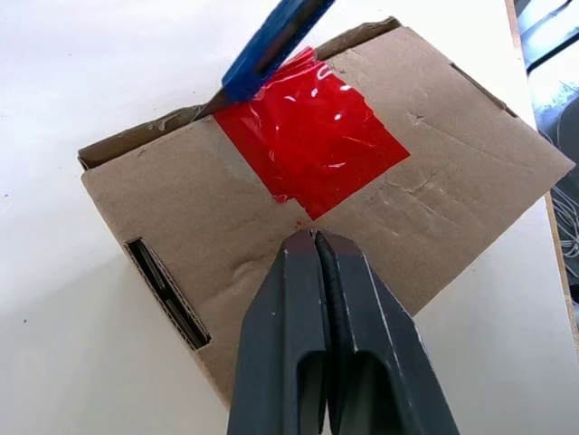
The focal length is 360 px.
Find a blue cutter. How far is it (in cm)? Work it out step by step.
Position in the image: (292, 18)
Edges: (247, 44), (276, 68)
Size in pixels = √((276 − 247)² + (68 − 44)²) = 38 px
True size ≈ 1.2 cm
Depth = focal length × true size / size in pixels = 360 × 1.2 / 38 = 11.4 cm
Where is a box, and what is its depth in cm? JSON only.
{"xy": [179, 198], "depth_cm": 10.3}
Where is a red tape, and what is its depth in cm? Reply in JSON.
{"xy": [308, 135], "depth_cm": 12.0}
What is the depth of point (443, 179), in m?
0.119
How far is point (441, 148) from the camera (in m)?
0.125
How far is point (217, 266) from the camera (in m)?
0.096
